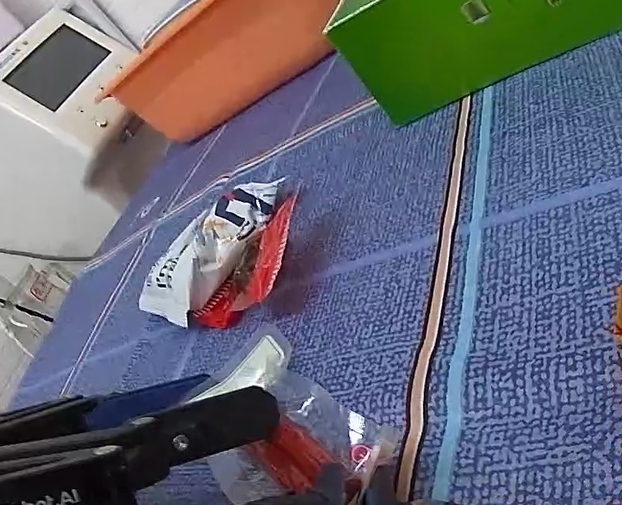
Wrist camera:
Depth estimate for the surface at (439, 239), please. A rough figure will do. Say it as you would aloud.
twenty-three centimetres
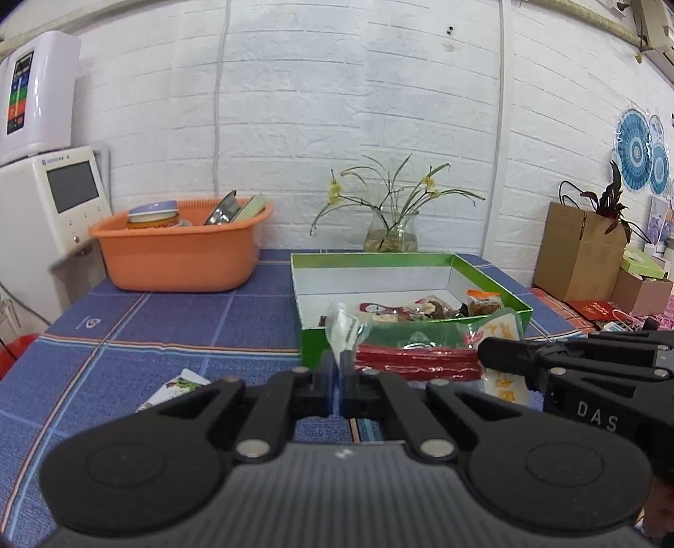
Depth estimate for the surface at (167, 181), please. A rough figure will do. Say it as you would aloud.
sixty-one centimetres
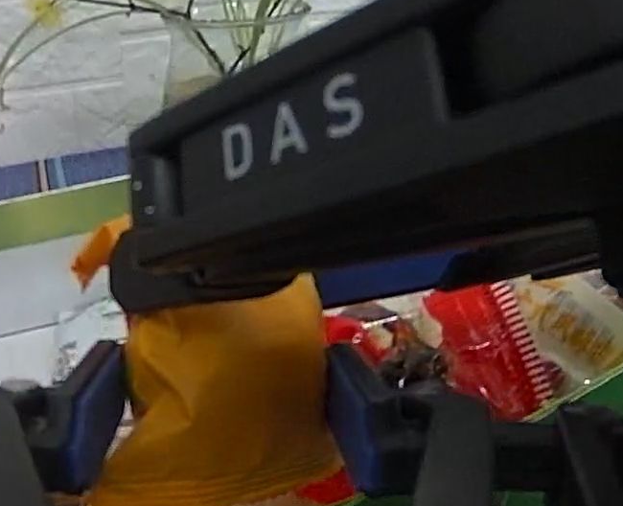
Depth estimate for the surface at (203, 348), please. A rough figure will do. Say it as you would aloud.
thirteen centimetres
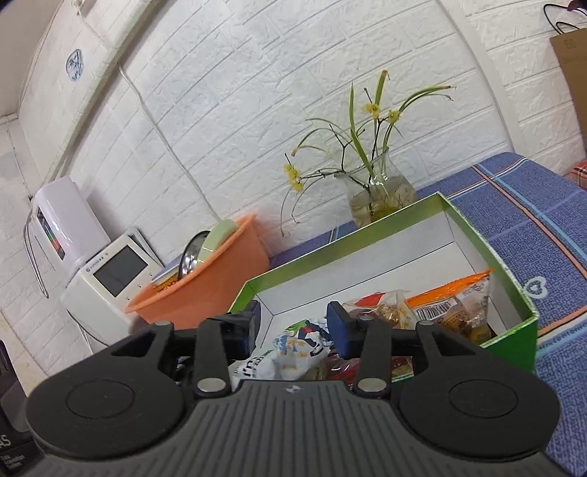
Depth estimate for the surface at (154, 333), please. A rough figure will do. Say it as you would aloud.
eight centimetres
